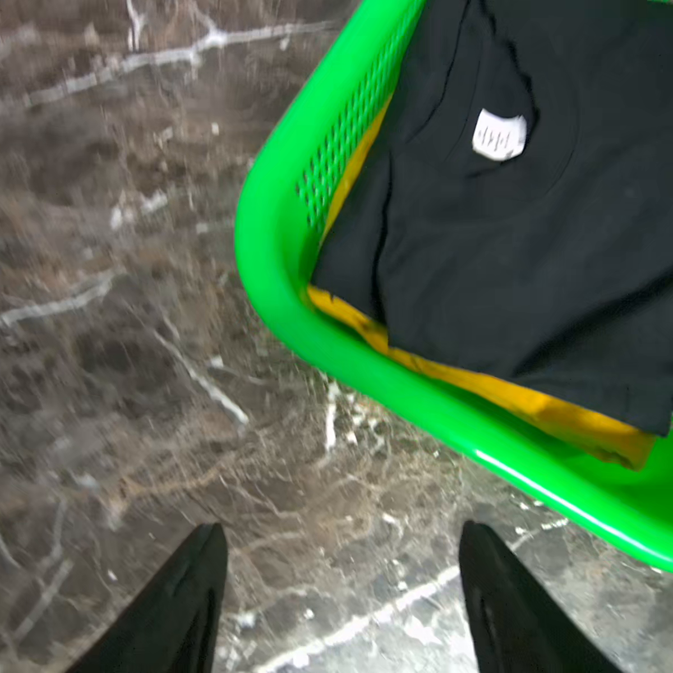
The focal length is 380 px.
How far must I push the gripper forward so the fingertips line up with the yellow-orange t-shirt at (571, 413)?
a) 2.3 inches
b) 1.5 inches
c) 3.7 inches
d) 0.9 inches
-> c)
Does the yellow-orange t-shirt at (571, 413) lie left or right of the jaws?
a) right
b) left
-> a)
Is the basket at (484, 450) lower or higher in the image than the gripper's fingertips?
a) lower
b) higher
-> b)
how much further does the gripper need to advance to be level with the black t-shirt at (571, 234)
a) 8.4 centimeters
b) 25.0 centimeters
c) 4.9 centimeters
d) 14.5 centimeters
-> d)
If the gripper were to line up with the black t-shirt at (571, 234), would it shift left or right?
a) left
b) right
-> b)
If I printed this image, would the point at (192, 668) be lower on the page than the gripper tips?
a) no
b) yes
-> b)
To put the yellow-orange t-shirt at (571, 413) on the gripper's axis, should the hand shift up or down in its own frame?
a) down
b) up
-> a)
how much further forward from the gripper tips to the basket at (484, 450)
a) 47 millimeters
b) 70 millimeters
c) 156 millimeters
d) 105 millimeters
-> a)
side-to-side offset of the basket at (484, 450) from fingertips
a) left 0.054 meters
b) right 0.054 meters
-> b)
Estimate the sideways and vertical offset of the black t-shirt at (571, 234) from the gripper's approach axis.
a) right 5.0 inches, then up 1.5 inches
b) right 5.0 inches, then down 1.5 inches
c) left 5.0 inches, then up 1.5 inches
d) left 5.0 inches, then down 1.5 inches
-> a)
